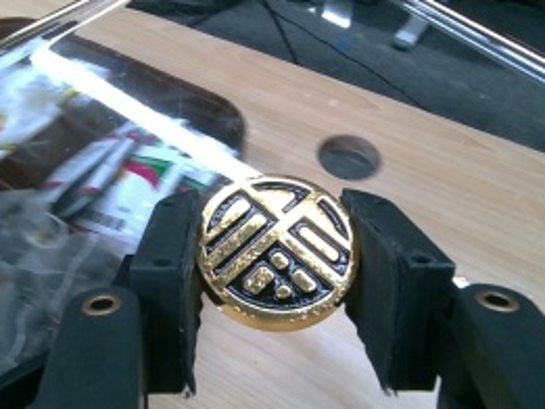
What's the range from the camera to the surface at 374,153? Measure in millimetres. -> I'd estimate 368 millimetres.
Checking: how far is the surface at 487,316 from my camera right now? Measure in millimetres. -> It's about 67 millimetres away.
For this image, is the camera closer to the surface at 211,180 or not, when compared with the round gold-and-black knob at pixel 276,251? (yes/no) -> No.
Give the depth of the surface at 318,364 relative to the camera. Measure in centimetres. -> It's about 26.2 centimetres away.
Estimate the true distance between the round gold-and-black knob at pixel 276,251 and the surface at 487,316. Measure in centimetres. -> roughly 3.7 centimetres
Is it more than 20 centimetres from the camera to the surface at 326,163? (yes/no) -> Yes.
